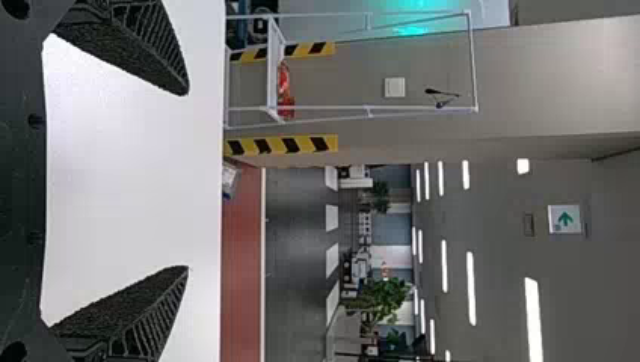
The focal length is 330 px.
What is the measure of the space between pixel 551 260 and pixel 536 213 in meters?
0.516

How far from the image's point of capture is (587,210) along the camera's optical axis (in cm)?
256.6

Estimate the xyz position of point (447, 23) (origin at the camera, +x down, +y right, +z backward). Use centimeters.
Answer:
(-99.2, 80.7, -205.8)

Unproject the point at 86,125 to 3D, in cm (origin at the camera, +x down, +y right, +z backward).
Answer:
(-4.6, -19.8, -27.4)

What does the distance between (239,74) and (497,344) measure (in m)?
5.014

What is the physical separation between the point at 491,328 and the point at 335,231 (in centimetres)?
383.4

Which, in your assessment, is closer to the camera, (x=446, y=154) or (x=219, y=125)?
(x=219, y=125)

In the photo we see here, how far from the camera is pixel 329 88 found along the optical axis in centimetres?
209.0

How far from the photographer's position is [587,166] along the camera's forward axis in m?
2.555

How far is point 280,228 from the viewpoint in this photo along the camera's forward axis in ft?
12.010

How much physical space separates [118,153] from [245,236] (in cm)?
245.1

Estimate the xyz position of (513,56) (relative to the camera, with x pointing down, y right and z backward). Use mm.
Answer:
(-725, 1140, -1906)

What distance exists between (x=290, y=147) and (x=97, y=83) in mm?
1843

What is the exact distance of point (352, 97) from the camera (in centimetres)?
205.4

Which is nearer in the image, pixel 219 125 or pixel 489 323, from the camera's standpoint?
pixel 219 125

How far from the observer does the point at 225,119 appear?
6.921ft

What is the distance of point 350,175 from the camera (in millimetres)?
9112

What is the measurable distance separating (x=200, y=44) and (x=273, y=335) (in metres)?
3.417

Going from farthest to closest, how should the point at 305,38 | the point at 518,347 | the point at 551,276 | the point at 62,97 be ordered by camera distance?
1. the point at 518,347
2. the point at 551,276
3. the point at 305,38
4. the point at 62,97

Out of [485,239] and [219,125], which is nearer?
[219,125]

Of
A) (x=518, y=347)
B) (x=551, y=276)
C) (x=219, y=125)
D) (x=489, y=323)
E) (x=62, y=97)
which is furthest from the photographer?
(x=489, y=323)

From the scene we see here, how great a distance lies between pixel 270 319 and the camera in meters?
3.292

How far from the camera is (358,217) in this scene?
12008 mm
